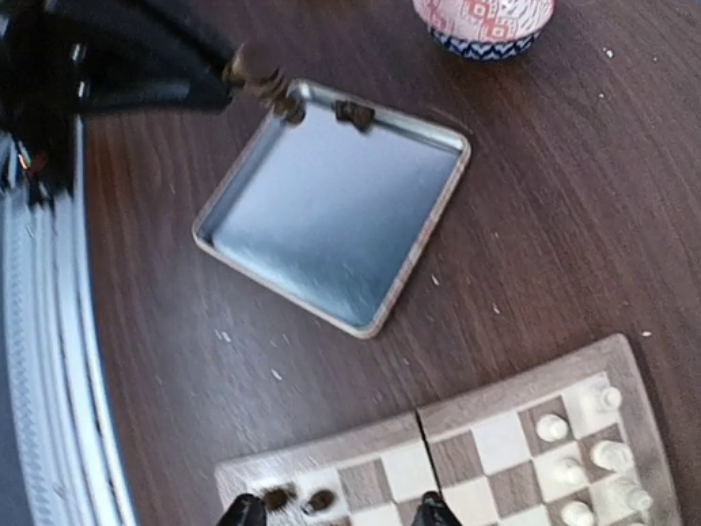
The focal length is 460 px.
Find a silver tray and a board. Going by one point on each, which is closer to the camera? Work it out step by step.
Silver tray: pixel (328, 208), depth ~ 35.5 cm
Board: pixel (473, 446), depth ~ 25.5 cm
Compare the depths: 25.5 < 35.5
Closer: board
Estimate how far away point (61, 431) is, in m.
0.355
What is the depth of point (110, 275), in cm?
39.3
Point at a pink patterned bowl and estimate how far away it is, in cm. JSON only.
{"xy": [484, 6], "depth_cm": 36.5}
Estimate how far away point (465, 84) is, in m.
0.361
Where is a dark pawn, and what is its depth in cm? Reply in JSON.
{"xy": [321, 500], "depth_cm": 26.3}
